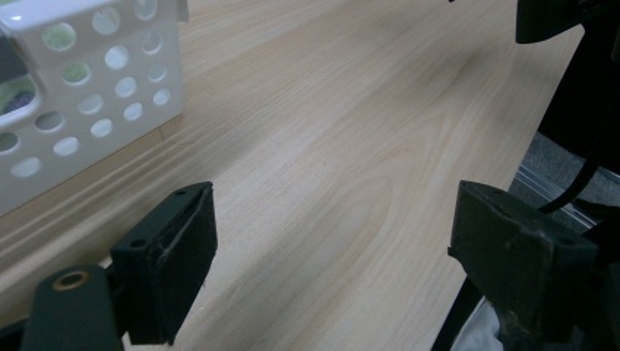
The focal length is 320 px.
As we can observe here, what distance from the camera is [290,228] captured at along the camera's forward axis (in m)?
0.155

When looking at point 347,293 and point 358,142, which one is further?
point 358,142

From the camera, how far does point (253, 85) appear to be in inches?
7.93

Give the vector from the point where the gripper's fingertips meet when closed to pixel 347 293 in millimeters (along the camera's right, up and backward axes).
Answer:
(7, -46, -31)

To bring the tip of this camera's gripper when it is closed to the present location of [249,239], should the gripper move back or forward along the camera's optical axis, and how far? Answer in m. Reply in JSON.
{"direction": "forward", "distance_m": 0.034}

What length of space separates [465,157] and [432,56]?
0.105 m

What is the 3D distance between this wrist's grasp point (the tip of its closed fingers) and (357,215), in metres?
0.058

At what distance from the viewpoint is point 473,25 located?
0.314 m

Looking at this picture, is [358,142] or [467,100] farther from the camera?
[467,100]

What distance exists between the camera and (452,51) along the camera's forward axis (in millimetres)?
279

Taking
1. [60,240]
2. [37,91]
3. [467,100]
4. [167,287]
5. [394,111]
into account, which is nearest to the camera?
[167,287]

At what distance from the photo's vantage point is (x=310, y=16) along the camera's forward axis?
0.258m

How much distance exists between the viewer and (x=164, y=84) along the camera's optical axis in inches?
5.78

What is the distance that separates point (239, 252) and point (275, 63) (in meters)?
0.134

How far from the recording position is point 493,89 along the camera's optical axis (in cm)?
26.0

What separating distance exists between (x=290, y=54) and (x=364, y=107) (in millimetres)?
66

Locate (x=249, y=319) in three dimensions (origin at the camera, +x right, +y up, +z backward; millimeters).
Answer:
(-25, -59, -129)

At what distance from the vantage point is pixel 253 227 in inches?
5.94

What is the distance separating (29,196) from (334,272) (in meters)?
0.134

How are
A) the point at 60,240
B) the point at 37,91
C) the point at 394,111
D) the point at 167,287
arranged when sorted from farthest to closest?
1. the point at 394,111
2. the point at 60,240
3. the point at 37,91
4. the point at 167,287

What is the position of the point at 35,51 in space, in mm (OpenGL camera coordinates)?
(-74, 33, -85)

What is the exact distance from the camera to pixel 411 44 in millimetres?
269

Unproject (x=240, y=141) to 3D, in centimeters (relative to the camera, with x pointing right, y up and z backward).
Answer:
(-3.9, 1.9, -17.6)

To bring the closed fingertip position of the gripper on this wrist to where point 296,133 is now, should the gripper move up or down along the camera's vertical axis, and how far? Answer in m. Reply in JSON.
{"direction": "up", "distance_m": 0.032}

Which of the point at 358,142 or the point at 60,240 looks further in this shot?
the point at 358,142

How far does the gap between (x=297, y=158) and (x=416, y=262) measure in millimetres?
83

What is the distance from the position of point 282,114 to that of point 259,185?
0.052 meters
